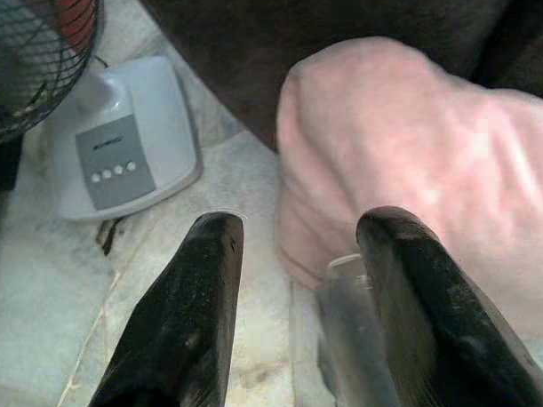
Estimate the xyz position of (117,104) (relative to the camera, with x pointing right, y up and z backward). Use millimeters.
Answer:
(-236, 153, -552)

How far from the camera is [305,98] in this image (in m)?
0.225

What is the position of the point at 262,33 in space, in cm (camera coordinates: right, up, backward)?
(-0.6, 10.8, -22.6)

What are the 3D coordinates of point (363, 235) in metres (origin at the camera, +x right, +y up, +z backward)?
(0.026, -0.009, -0.099)

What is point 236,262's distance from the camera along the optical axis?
0.085m

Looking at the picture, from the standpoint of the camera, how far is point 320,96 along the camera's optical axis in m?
0.217

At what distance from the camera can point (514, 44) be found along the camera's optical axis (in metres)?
0.225

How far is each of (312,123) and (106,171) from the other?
1.329ft

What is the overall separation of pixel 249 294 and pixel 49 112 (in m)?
0.330

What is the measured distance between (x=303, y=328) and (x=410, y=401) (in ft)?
1.476

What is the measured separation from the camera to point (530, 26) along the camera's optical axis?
0.207 m

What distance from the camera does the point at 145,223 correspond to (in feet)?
1.812

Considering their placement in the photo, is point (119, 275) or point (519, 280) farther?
point (119, 275)

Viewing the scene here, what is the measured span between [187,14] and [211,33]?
0.019 meters

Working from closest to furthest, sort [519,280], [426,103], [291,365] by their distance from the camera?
[426,103], [519,280], [291,365]

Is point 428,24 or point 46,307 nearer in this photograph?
point 428,24

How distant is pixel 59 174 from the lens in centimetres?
56.2

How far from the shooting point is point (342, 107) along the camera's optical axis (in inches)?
8.30

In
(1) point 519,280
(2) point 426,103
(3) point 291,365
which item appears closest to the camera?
(2) point 426,103

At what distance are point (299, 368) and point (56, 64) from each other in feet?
1.456

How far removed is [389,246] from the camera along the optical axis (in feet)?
0.254

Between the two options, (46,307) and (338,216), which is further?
(46,307)

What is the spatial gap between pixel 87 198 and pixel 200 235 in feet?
1.724
